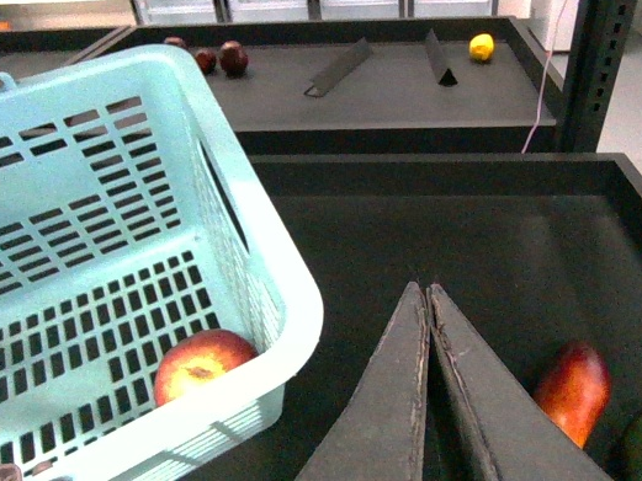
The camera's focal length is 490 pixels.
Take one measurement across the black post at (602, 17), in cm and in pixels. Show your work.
Actual span ≈ 7.7 cm
Edges: (578, 10), (630, 25)
Span in pixels = √((630 − 578)² + (25 − 10)²) = 54 px
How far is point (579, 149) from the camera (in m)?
0.83
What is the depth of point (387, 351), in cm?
7.7
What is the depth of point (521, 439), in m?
0.06
